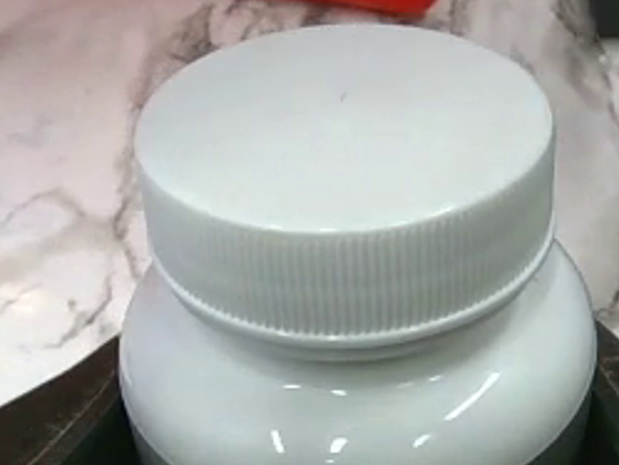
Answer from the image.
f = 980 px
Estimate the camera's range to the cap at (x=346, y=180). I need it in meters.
about 0.079 meters
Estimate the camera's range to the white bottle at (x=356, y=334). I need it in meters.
about 0.079 meters
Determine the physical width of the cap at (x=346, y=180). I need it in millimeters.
about 34 millimeters
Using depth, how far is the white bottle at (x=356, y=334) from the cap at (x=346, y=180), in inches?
about 0.5 inches
